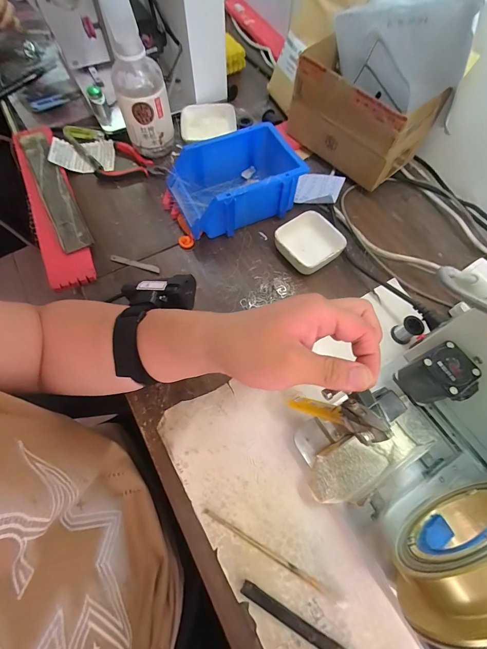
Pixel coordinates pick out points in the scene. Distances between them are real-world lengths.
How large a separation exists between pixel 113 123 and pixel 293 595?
0.747 m

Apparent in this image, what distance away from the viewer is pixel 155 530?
36.1 cm

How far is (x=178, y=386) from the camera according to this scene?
0.383 meters

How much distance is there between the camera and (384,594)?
11.77 inches

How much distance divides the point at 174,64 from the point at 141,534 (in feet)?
2.504

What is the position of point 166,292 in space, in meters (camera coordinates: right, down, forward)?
(-0.081, -0.033, 0.323)

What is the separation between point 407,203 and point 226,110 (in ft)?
1.251

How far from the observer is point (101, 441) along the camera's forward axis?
1.171ft

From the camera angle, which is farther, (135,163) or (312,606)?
(135,163)

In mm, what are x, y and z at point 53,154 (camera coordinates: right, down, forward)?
(-329, -294, 536)

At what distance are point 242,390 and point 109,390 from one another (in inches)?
5.90

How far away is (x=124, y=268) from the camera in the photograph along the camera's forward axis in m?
0.456

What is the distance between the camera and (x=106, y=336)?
0.972 ft

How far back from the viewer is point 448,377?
0.281 metres

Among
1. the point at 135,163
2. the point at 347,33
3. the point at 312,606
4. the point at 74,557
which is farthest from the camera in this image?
the point at 135,163

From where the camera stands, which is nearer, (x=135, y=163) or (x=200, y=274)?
(x=200, y=274)

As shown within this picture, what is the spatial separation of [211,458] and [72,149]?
0.582 m

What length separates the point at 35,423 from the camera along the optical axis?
292mm

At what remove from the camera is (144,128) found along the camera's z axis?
51.1 centimetres

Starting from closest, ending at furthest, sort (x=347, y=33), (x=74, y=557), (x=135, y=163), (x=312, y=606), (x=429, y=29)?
(x=74, y=557) → (x=312, y=606) → (x=429, y=29) → (x=347, y=33) → (x=135, y=163)

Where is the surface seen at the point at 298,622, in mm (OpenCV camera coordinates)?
(51, 279, 289)

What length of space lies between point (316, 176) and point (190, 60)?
32.8 centimetres
